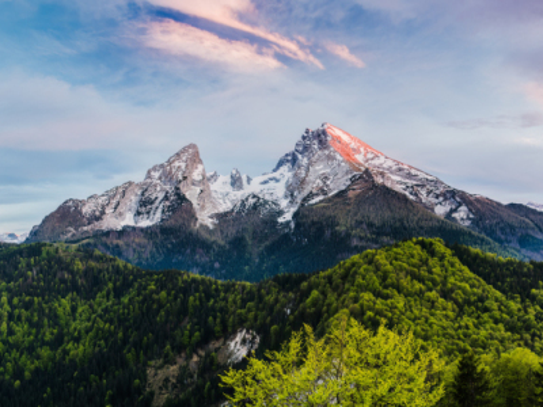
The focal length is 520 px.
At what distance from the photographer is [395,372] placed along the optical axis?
35.8m

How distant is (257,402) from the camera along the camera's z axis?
116ft

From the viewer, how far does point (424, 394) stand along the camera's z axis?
38.6 metres

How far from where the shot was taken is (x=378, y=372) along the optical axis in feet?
120

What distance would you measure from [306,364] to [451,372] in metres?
26.7

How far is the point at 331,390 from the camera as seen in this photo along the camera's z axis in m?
34.9

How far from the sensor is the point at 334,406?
35966mm

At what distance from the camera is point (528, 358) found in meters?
67.4

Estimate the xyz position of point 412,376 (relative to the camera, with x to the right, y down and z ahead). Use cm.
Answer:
(1020, 1219, 3755)

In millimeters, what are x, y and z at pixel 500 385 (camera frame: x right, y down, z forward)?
(25092, 19680, 58131)

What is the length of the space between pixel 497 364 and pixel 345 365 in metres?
34.9

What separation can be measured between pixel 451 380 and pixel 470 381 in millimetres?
7054

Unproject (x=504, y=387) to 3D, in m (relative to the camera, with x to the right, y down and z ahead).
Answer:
(25.39, 19.72, 57.84)

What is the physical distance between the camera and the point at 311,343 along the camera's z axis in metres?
40.0

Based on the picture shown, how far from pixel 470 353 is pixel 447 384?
5.79 metres

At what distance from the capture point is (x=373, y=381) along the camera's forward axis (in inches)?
1418
